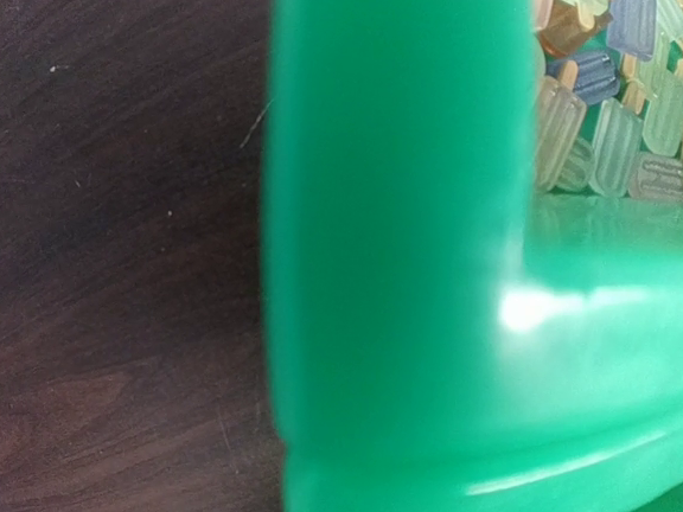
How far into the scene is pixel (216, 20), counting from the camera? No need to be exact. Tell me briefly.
Close to 0.13 m.

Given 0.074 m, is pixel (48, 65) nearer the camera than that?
no

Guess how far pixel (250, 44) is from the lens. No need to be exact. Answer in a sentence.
I'd estimate 0.14 m.

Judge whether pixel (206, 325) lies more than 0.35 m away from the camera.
no

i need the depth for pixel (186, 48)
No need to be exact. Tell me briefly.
Maybe 0.14 m.

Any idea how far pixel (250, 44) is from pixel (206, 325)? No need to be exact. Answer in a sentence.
I get 0.11 m.

